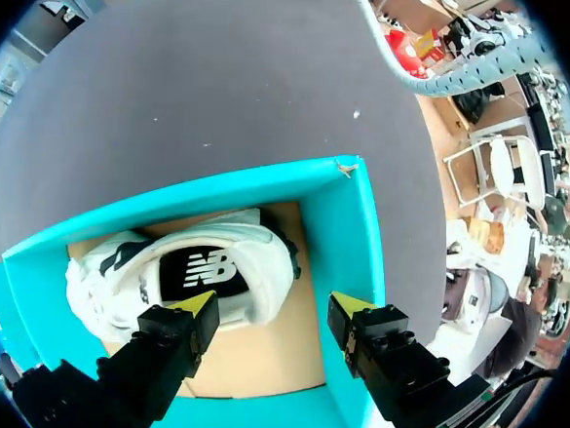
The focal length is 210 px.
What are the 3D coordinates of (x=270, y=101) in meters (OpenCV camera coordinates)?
(-0.016, -0.133, 0.219)

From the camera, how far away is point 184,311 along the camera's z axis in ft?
0.26

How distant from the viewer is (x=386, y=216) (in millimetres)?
242

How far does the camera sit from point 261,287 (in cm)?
9.9

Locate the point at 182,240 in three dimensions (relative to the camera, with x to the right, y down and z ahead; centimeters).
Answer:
(-6.3, 1.6, 11.5)

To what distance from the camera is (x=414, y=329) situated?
0.26 m

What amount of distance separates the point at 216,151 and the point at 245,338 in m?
0.22

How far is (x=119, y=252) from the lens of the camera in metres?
0.14

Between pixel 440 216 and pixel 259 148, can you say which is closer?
pixel 259 148

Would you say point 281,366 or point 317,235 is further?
point 281,366

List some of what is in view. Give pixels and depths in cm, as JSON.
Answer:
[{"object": "shoe", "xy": [193, 270], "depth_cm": 16.7}, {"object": "teal box", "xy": [354, 230], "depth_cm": 10.1}]

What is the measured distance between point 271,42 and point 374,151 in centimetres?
21.1

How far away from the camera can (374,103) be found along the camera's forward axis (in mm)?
238

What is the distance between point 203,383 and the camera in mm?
209

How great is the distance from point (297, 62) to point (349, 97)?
0.08m

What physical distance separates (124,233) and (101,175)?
0.10 metres

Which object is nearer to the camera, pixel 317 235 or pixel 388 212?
pixel 317 235

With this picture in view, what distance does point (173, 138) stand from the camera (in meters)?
0.20
